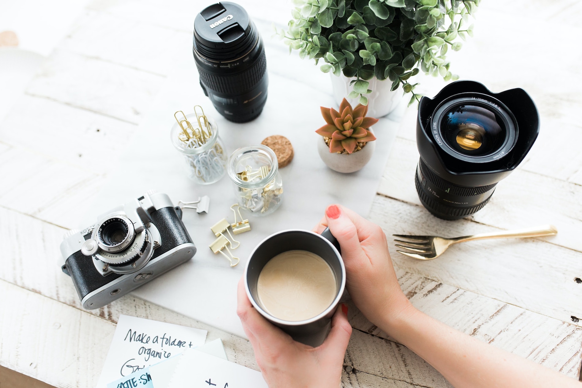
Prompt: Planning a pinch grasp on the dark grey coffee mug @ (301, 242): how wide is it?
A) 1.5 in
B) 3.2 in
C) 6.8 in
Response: B)

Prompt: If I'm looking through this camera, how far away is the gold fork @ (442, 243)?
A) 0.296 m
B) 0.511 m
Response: B)

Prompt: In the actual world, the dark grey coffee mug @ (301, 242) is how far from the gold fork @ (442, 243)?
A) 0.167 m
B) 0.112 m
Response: A)

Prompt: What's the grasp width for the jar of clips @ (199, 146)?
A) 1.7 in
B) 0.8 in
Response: A)

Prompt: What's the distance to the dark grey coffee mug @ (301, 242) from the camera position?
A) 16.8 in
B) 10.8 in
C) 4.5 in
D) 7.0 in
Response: A)

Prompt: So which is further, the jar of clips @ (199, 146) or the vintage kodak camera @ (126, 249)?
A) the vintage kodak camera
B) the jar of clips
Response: B)

